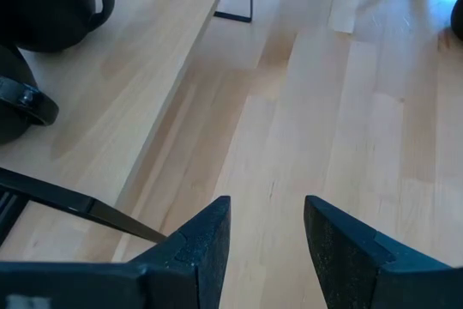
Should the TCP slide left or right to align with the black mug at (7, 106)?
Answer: left
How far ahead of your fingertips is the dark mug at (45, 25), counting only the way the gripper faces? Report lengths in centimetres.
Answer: 17.1cm
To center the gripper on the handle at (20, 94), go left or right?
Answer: left
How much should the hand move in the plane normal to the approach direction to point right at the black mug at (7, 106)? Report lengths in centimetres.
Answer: 18.3cm to the left / 2.2cm up
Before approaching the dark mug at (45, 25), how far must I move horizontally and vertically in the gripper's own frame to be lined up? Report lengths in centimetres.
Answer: 18.4cm to the left / 8.2cm up
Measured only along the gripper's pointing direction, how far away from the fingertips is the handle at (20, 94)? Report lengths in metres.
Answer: 0.105m
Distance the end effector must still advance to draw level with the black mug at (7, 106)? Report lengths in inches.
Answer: 4.2in
